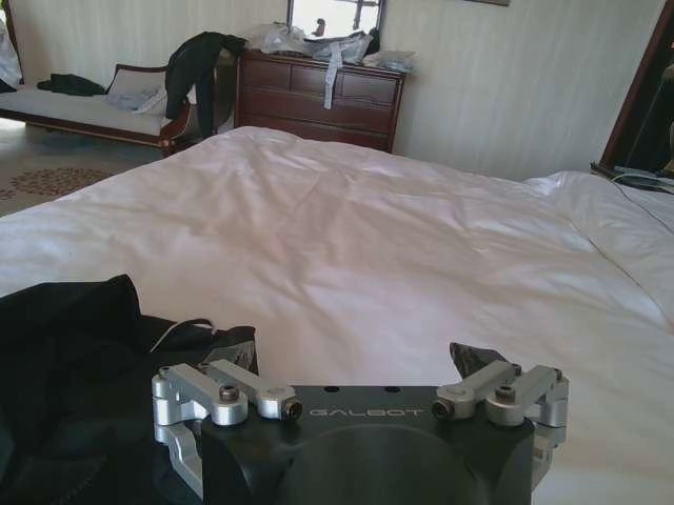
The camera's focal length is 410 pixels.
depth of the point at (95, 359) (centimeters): 33.6
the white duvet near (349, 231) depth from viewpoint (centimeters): 75.9
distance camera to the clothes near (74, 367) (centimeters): 32.6
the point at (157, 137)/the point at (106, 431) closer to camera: point at (106, 431)
